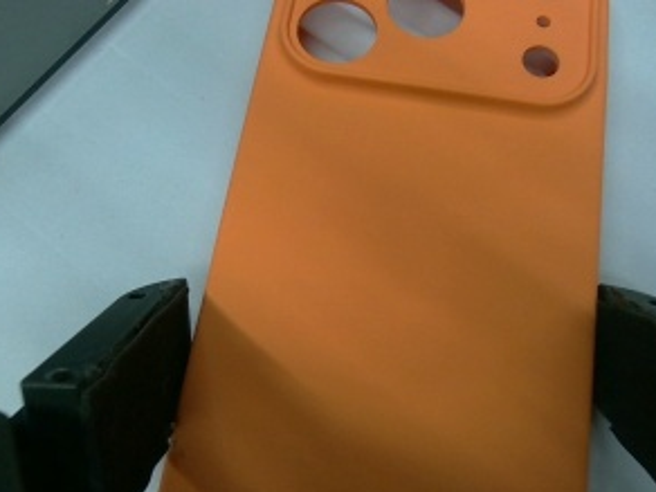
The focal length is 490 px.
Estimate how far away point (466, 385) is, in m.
0.078
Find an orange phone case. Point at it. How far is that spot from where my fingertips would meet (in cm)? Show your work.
Where the fingertips would meet: at (377, 298), depth ≈ 11.2 cm
Orange phone case: at (403, 279), depth ≈ 8.3 cm
Ahead = object depth − fingertip depth = 8.3 − 11.2 = -2.9 cm
Right of the fingertips ≈ 0.2 cm
Down from the fingertips ≈ -0.5 cm
Total distance = √(ahead² + right² + down²) = √((-2.9)² + 0.2² + (-0.5)²) = 2.9 cm
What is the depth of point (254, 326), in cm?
8.2
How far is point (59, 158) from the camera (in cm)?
11.1
